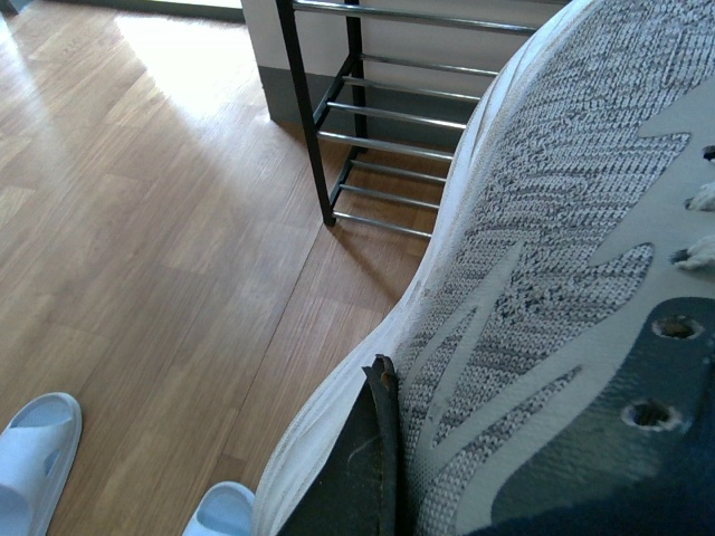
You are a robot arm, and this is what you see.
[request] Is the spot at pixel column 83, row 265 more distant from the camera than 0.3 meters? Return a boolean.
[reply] True
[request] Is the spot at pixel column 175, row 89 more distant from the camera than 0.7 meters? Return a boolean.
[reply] True
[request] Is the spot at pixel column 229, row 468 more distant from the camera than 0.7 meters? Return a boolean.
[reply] False
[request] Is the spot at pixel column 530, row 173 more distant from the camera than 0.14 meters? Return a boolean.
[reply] False
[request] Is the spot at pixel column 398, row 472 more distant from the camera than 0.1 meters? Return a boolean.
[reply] False
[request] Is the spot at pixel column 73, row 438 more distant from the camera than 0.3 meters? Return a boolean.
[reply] True
